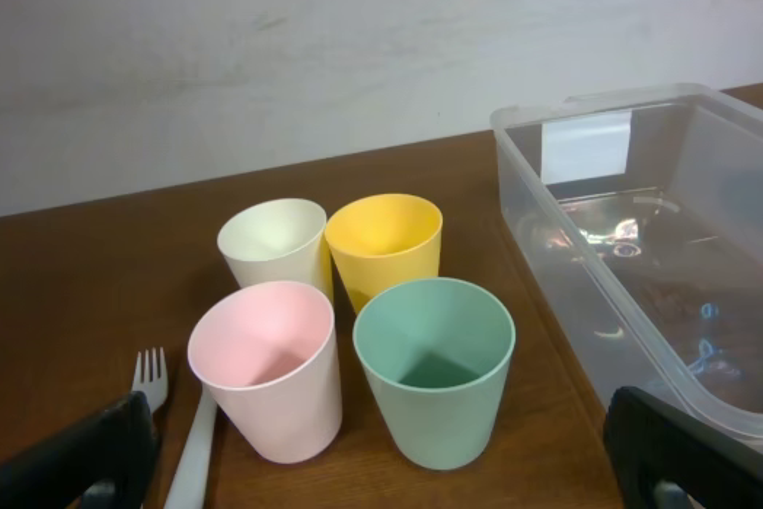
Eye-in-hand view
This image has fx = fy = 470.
(1) Picture this frame reflected across its vertical center line. On which side of the pink cup seen at (x=262, y=358), right or left, does the yellow cup seen at (x=386, y=226) land?
Solution: Left
(2) To turn away from the pink cup seen at (x=262, y=358), should the wrist camera pan left or right?
Solution: Right
